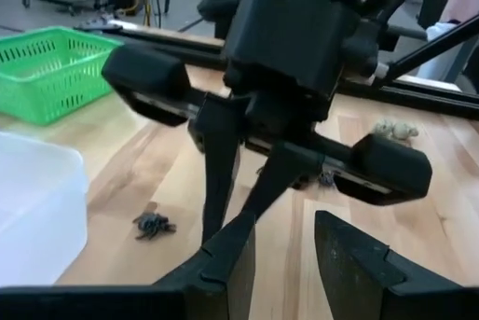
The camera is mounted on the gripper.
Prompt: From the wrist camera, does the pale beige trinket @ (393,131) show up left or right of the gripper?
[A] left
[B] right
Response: [B] right

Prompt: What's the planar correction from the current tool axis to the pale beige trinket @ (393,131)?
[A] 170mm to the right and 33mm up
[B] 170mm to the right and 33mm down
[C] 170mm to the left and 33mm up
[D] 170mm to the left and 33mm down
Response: [B] 170mm to the right and 33mm down

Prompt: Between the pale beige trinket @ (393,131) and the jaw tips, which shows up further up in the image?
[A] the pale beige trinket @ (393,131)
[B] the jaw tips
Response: [A] the pale beige trinket @ (393,131)

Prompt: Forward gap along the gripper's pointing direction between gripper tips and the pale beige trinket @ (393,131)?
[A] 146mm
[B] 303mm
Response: [B] 303mm

